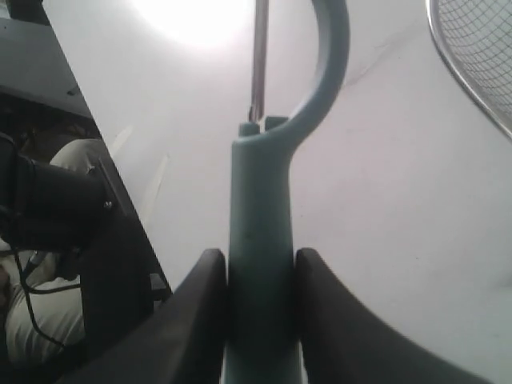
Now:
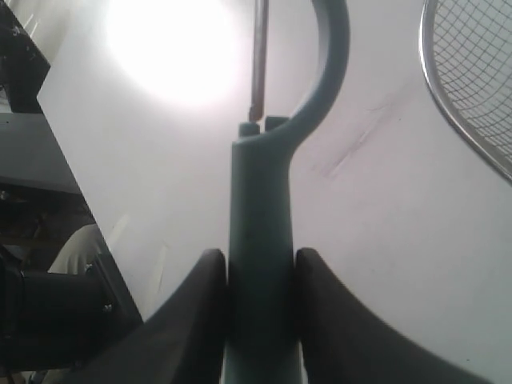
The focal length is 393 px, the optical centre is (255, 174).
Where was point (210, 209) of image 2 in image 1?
[213, 126]
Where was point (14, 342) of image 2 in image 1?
[21, 219]
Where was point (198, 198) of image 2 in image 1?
[203, 115]
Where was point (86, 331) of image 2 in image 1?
[86, 222]
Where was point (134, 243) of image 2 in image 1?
[136, 151]
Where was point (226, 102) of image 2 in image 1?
[239, 28]
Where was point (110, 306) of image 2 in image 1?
[110, 203]
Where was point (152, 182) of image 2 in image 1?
[159, 97]
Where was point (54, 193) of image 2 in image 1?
[46, 108]
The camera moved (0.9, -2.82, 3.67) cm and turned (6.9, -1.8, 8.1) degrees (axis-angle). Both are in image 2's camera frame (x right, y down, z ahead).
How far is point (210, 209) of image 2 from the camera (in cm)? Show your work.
Same point in image 1: (213, 126)
Lens distortion: small
Corrected for the turn = (213, 126) rotated by (-6.9, 1.8, -8.1) degrees = (223, 179)
Shift in y = 179 - 209 = -30 px
Pixels from centre = 179 - 174 = 5 px
Depth = (focal length * move down - pixels from centre * move ahead) / shift = (393 * (-2.82) - 5 * 3.67) / (-30) = (-1108.26 - 18.35) / (-30) = -1126.61 / (-30) = 37.6 cm
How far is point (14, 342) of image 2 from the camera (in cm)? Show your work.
Same point in image 1: (21, 219)
Lens distortion: small
Corrected for the turn = (21, 219) rotated by (-6.9, 1.8, -8.1) degrees = (44, 299)
Shift in y = 299 - 342 = -43 px
Pixels from centre = 299 - 174 = 125 px
Depth = (focal length * move down - pixels from centre * move ahead) / shift = (393 * (-2.82) - 125 * 3.67) / (-43) = (-1108.26 - 458.75) / (-43) = -1567.01 / (-43) = 36.4 cm
